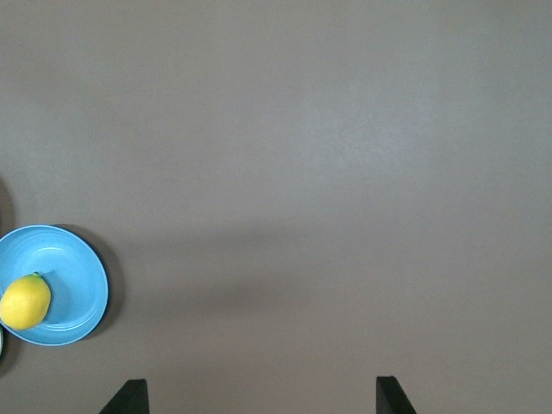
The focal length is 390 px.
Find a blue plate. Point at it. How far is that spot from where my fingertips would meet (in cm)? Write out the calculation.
Where the fingertips would meet: at (264, 382), depth ~ 16.4 cm
Blue plate: at (77, 275), depth ~ 62.4 cm
Forward = object depth - fingertip depth = 62.4 - 16.4 = 46.0 cm
Right of the fingertips ~ -33.3 cm
Down from the fingertips ~ -0.5 cm
Straight-line distance = sqrt(forward**2 + right**2 + down**2) = sqrt(46.0**2 + (-33.3)**2 + (-0.5)**2) = 56.8 cm
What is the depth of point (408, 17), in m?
0.56
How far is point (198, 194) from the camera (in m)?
0.61
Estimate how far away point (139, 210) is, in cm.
61.5
